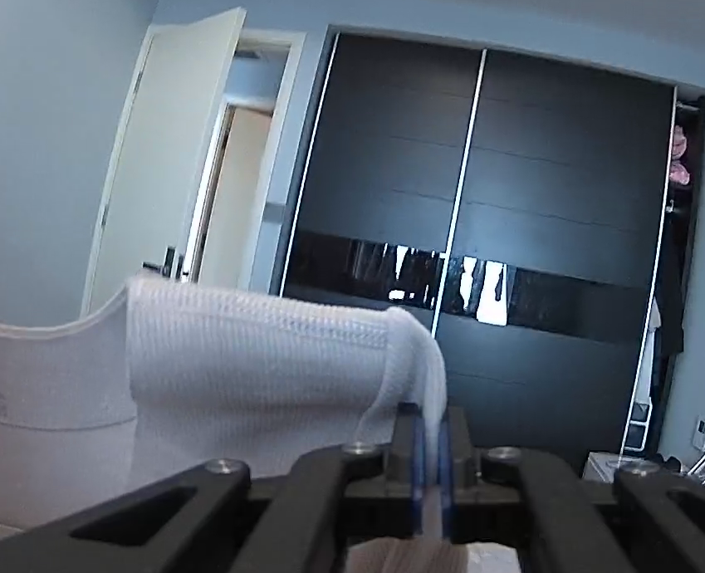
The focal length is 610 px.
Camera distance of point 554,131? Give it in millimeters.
2686 millimeters
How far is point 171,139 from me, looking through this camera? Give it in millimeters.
2743 millimeters
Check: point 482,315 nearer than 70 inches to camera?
nope
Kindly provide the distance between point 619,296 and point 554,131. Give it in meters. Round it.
0.81 meters
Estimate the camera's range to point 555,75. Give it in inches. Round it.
106 inches
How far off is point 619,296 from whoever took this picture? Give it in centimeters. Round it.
259 centimeters
